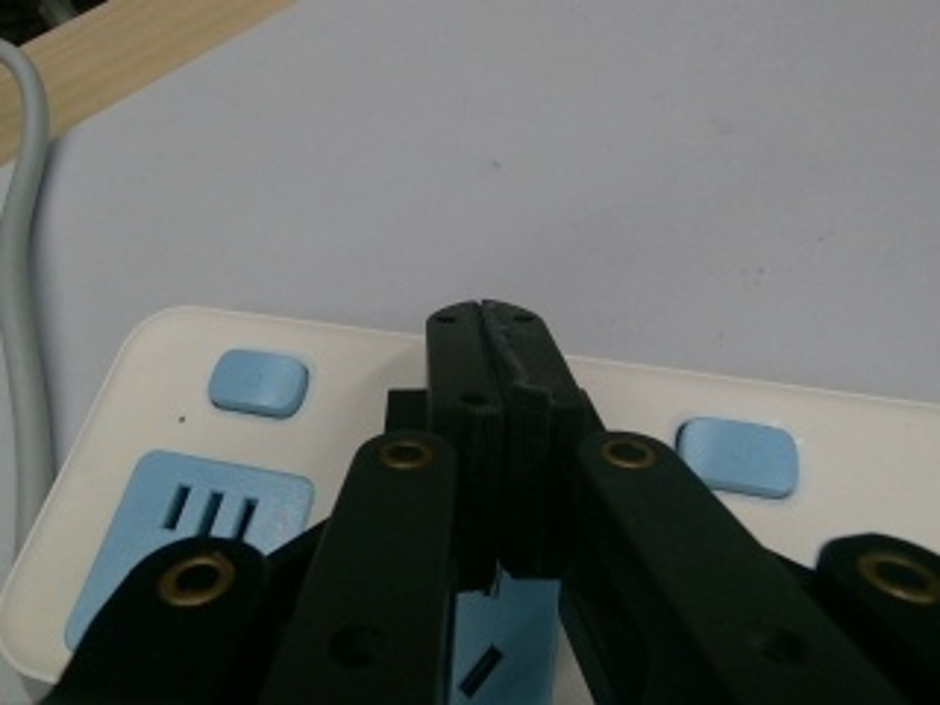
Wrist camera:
Question: Find the true width of the blue button seen at (x=259, y=380). Use centimetres. Number only.
Answer: 1.1

